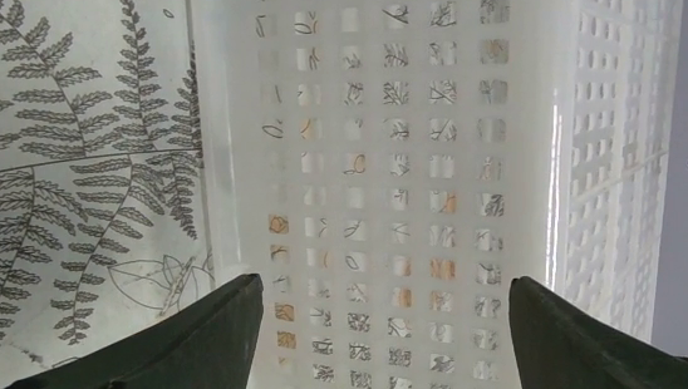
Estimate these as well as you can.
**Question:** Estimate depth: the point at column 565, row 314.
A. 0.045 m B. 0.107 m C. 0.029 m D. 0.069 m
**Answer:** B.

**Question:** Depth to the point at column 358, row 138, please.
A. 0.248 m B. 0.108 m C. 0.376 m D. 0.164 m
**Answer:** D.

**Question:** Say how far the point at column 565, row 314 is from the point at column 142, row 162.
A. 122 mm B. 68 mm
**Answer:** A.

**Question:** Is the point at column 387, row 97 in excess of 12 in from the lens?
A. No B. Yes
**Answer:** A.

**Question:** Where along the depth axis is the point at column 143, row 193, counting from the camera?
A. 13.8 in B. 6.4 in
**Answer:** B.

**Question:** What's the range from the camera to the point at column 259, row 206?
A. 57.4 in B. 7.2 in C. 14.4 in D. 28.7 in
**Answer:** B.

